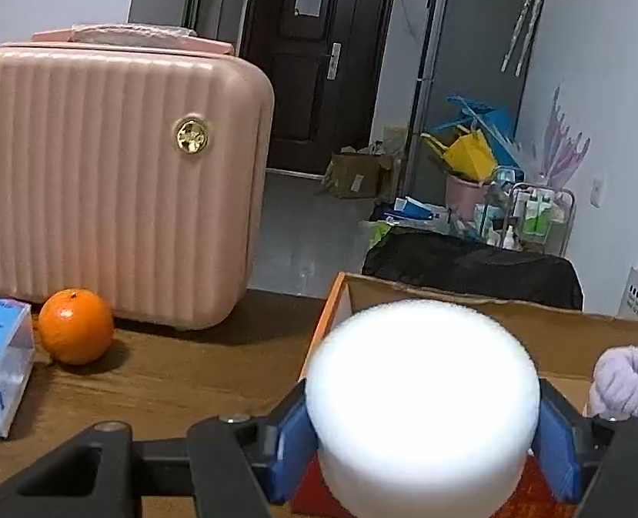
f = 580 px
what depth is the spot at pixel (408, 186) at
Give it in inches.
Somewhere near 124.6 inches.
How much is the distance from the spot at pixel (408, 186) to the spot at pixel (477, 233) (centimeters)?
~79.0 centimeters
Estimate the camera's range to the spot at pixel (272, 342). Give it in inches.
It's roughly 20.6 inches from the lens.
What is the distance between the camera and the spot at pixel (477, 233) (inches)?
I'd say 96.8 inches.
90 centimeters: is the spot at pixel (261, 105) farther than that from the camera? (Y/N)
N
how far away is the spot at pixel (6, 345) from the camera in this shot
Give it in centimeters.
35.6 centimeters.
